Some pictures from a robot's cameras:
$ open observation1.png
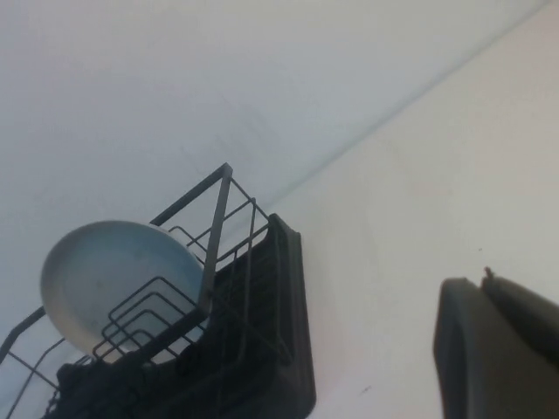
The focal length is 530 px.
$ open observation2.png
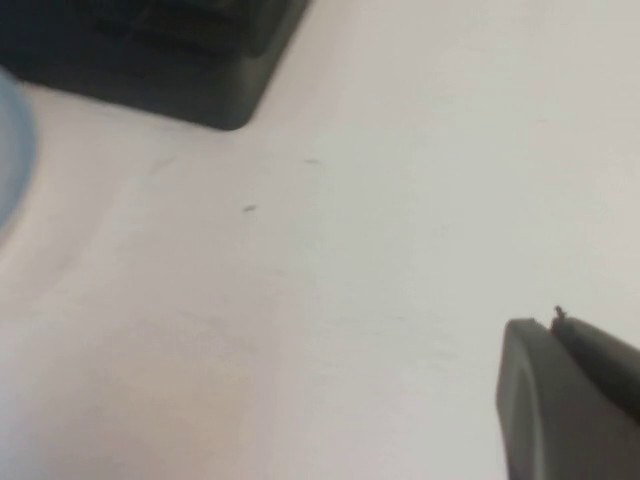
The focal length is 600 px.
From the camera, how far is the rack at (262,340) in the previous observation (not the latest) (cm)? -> Around 41.7cm.
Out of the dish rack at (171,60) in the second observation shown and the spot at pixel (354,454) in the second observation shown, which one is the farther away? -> The dish rack at (171,60) in the second observation shown.
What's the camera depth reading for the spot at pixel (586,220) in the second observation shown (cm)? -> Around 32.5cm.
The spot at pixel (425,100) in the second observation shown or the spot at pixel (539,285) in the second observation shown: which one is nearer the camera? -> The spot at pixel (539,285) in the second observation shown.
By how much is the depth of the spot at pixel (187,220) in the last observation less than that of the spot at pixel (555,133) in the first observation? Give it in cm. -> 14.0cm.
